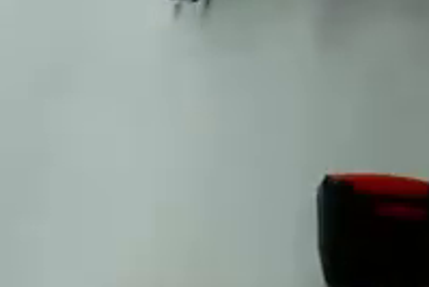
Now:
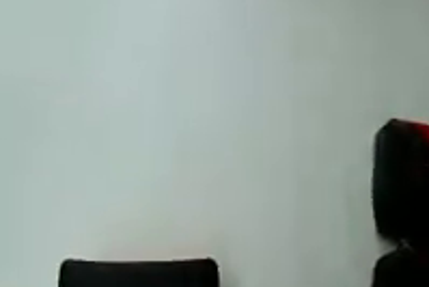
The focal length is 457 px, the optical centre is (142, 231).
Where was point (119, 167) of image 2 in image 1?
[91, 235]
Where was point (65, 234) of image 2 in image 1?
out of view
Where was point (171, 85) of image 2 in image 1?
[131, 144]
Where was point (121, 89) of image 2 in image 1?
[84, 156]
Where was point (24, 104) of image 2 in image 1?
out of view
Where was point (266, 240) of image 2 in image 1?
out of view
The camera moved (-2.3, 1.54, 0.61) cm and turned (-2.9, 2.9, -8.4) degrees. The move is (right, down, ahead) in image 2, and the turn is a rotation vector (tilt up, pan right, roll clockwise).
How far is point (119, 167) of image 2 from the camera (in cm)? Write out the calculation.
In image 1: (91, 235)
Lens distortion: small
With the camera's turn undone = (91, 235) rotated by (2.9, -2.9, 8.4) degrees = (69, 203)
Parallax in x = 69 - 119 = -50 px
Pixels from centre = 69 - 142 = -73 px
Depth = (focal length * move right - pixels from centre * move ahead) / parallax = (457 * (-2.3) - (-73) * 0.61) / (-50) = (-1051.1 - (-44.53)) / (-50) = -1006.57 / (-50) = 20.1 cm
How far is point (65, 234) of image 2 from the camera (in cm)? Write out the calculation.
In image 1: out of view, so can't triangulate
Depth by eye: about 19.0 cm
